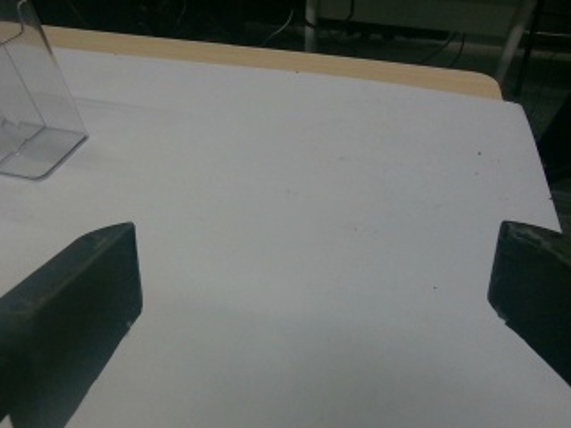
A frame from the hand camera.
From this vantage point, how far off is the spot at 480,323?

About 19.2 cm

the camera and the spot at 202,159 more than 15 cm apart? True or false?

True

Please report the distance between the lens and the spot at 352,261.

About 21.8 cm

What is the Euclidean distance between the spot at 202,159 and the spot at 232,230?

About 7.5 cm

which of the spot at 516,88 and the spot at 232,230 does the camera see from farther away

The spot at 516,88

